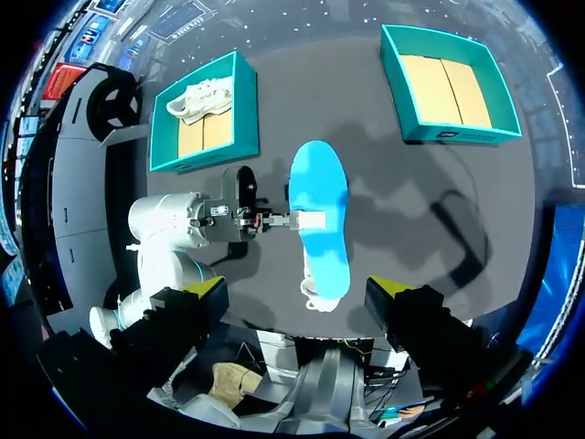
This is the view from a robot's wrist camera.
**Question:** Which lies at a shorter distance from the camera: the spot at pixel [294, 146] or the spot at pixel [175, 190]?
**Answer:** The spot at pixel [294, 146] is closest.

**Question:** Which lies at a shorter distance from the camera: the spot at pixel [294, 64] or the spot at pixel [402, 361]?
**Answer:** The spot at pixel [294, 64] is closest.

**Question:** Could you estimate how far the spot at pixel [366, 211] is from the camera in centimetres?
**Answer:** It's about 48.6 cm away.

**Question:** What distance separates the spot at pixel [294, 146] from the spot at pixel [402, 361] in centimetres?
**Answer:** Best guess: 117.1 cm.

